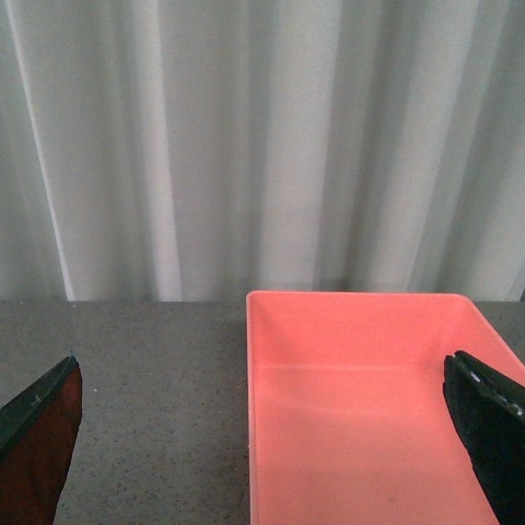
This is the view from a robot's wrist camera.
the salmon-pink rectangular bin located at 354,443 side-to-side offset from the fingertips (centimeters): right: 13.0
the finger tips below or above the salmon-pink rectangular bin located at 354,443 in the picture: above
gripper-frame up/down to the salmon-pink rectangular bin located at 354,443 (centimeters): down: 30.4
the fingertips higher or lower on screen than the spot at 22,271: lower
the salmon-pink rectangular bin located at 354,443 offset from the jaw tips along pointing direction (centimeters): 21.6
